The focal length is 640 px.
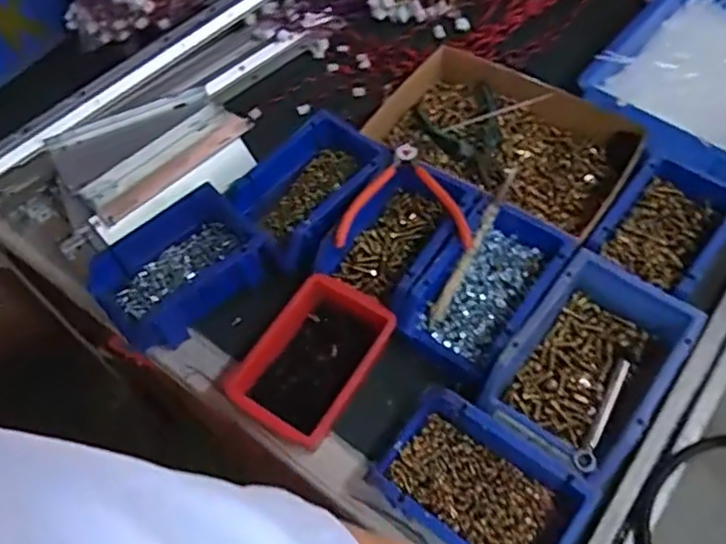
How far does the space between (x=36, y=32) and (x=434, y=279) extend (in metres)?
0.754

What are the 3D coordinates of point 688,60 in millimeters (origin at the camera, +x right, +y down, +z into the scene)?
(390, -254, 762)

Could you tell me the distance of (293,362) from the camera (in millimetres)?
617

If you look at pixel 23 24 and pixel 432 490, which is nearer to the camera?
pixel 432 490

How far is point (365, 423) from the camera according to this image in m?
0.602

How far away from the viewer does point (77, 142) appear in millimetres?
668

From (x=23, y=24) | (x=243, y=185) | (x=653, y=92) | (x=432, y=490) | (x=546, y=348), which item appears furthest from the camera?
(x=23, y=24)

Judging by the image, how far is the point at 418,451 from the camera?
547 mm

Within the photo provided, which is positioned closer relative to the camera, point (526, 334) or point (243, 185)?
point (526, 334)

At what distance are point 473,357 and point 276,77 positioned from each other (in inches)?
17.88

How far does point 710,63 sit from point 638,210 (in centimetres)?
25.1

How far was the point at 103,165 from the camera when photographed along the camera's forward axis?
2.162ft

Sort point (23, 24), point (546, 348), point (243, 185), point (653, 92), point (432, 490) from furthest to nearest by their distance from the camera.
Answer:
point (23, 24) > point (653, 92) > point (243, 185) > point (546, 348) > point (432, 490)

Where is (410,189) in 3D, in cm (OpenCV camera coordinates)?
(5.1, -8.9, 68.6)

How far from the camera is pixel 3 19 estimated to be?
908mm

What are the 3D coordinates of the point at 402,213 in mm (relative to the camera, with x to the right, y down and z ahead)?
(42, -62, 677)

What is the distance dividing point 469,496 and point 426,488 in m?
0.037

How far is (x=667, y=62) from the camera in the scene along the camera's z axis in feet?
2.486

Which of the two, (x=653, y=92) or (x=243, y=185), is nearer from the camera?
(x=243, y=185)

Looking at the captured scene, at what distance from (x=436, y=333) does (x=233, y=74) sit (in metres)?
0.444

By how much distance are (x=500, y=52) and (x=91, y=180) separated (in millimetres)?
518

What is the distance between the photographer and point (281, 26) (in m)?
0.844

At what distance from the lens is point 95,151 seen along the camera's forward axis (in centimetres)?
66.6
